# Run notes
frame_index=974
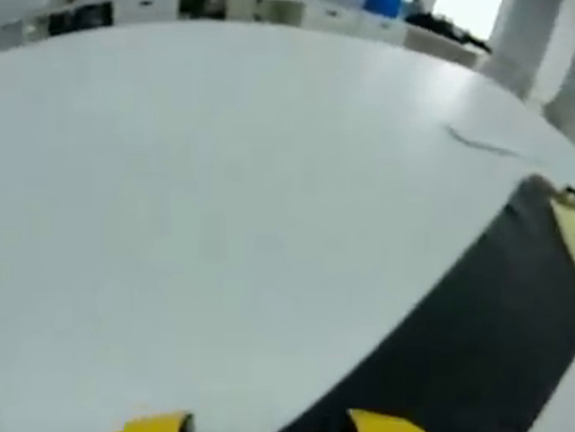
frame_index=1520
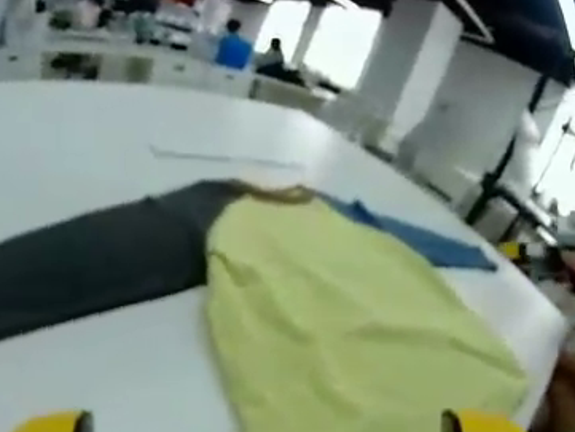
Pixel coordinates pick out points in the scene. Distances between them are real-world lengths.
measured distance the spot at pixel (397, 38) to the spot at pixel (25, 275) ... 191 inches.
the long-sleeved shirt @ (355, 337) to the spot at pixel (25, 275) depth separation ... 3 inches.
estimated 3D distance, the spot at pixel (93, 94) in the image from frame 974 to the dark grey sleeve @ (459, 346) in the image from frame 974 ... 18 inches.
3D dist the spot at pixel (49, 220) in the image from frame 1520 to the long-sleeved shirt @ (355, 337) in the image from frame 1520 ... 12 inches.
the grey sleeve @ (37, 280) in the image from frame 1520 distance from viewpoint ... 8 inches.
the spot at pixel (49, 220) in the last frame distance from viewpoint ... 10 inches.
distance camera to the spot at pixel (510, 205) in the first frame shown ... 12 inches.
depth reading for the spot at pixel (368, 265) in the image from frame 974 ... 8 inches.
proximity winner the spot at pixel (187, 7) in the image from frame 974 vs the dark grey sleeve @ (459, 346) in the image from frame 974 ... The dark grey sleeve @ (459, 346) in the image from frame 974.
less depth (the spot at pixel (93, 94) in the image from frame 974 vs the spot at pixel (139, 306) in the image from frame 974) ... The spot at pixel (139, 306) in the image from frame 974.
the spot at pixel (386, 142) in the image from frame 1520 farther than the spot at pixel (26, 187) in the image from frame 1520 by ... 151 inches.
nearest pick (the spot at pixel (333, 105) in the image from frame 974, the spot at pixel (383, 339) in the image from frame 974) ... The spot at pixel (383, 339) in the image from frame 974.
